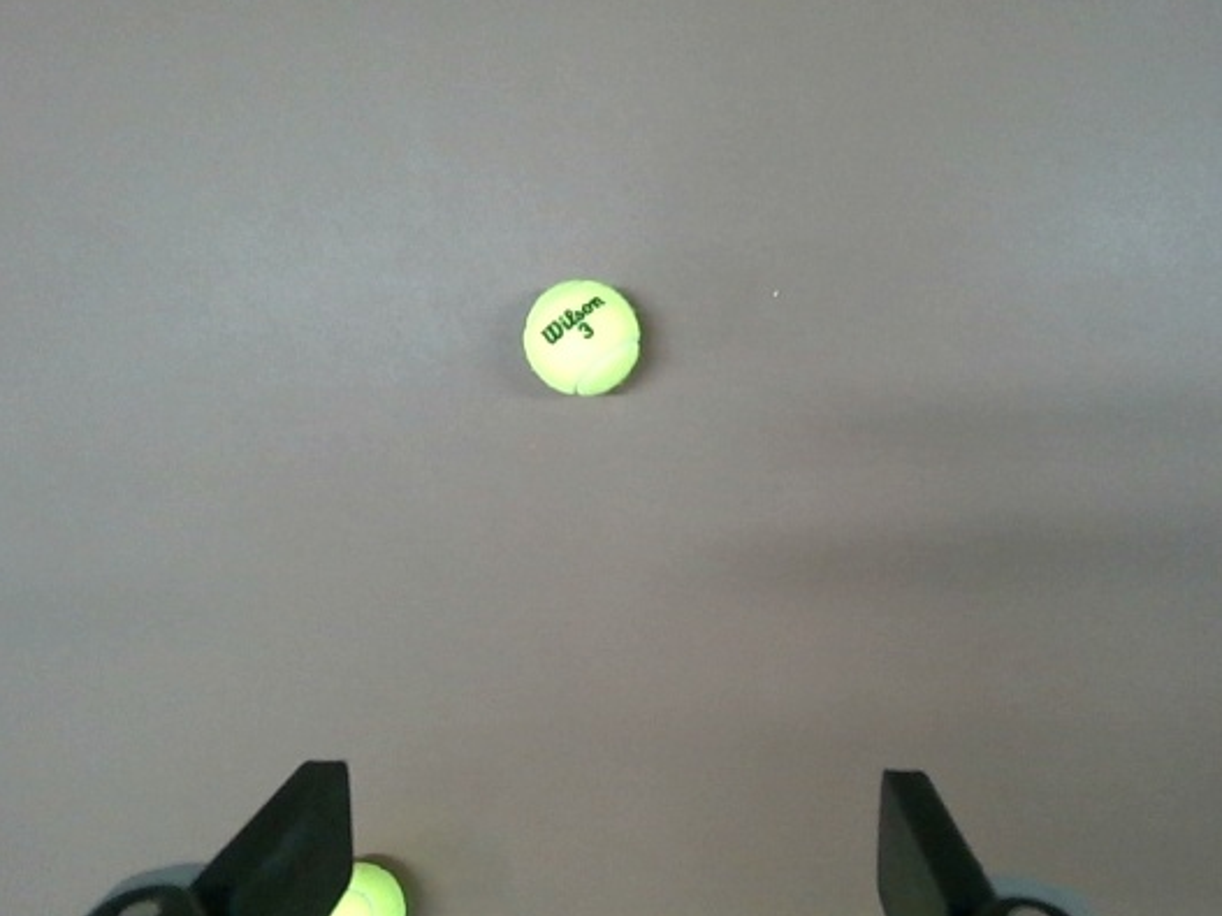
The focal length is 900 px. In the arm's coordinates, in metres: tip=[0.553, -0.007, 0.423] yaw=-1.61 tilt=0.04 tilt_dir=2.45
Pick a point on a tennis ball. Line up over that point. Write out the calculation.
Tennis ball: at (580, 342)
Spot straight below the gripper: (672, 498)
Error right in the image ≈ -0.049 m
Error up in the image ≈ 0.099 m
Image right, in the arm's axes = (cos(yaw), sin(yaw)) = (cos(-1.61), sin(-1.61)) = (-0.039, -0.999)
Image up, in the arm's axes = (-sin(yaw), cos(yaw)) = (0.999, -0.039)
Move = error right × image right + error up × image up = -0.049 × (-0.039, -0.999) + 0.099 × (0.999, -0.039) = (0.101, 0.045) m
New position = tip + move = (0.553, -0.007) + (0.101, 0.045) = (0.654, 0.038) m
Distance to move = √(0.101² + 0.045²) = 0.111 m
Lined up before moving (within 0.02 m)? 0.111 ≥ 0.02, so no
